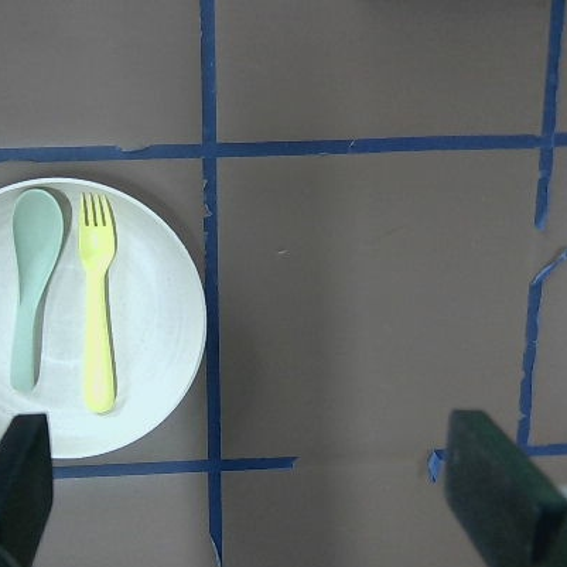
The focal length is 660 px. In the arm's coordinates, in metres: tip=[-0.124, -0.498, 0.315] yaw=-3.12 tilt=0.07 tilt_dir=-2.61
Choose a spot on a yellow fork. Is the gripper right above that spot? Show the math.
Yellow fork: at (101, 323)
Spot straight below the gripper: (199, 246)
Error right in the image ≈ -0.071 m
Error up in the image ≈ -0.051 m
Image right, in the arm's axes = (cos(yaw), sin(yaw)) = (cos(-3.12), sin(-3.12)) = (-1.000, -0.022)
Image up, in the arm's axes = (-sin(yaw), cos(yaw)) = (0.022, -1.000)
Move = error right × image right + error up × image up = -0.071 × (-1.000, -0.022) + (-0.051) × (0.022, -1.000) = (0.070, 0.053) m
Goal = tip + move = (-0.124, -0.498) + (0.070, 0.053) = (-0.054, -0.445) m
Length of the move = √(0.070² + 0.053²) = 0.088 m
Lined up (within 0.02 m)? 0.088 ≥ 0.02, so no
